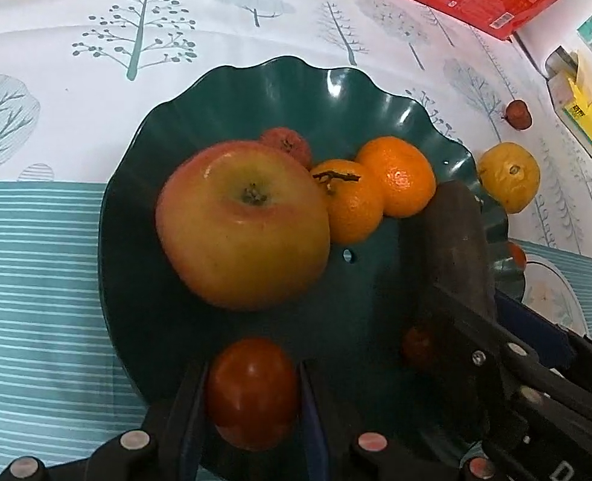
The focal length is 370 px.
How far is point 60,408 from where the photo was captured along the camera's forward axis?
121 mm

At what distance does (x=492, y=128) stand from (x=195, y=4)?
29.0cm

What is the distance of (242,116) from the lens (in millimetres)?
190

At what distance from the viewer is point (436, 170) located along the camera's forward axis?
23.6 centimetres

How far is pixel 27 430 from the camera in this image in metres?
0.11

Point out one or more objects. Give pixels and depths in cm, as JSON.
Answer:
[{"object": "apple", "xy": [244, 225], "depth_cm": 11.4}, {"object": "dark green wavy plate", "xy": [250, 111], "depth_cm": 19.2}, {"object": "red tomato", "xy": [253, 392], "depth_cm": 9.8}]

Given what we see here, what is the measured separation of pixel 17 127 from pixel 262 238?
162 mm

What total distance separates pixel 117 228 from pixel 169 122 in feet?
0.19

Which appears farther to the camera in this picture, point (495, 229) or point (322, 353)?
point (495, 229)

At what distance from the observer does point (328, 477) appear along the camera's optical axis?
2.57 inches

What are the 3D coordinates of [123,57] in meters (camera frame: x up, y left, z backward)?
(0.120, 0.105, -0.198)

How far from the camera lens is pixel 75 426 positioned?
12.1 centimetres

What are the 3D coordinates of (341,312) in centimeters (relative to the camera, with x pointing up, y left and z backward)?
(-3.5, -2.3, -17.9)

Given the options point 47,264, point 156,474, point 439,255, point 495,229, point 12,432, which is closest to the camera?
point 156,474

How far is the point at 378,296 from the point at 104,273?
133 mm

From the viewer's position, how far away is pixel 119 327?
12.2cm

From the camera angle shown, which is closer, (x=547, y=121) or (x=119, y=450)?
(x=119, y=450)

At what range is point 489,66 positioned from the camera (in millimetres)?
391
